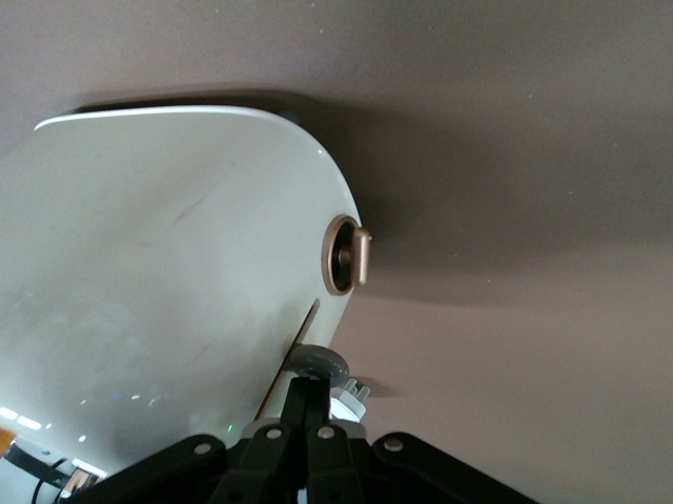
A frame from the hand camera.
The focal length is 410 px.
Which lies at a shorter distance from the camera: the round bronze dial at (x=346, y=254) or point (x=103, y=213)?

Point (x=103, y=213).

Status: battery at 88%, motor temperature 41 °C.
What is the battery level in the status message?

88%

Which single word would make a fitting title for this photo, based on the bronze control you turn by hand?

Dial

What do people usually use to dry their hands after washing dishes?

A towel

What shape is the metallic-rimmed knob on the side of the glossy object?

The knob is round, with a raised bar across it.

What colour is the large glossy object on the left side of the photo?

White

Is the spot at (x=318, y=361) located more distant from the camera compared to point (x=99, y=106)?

No.

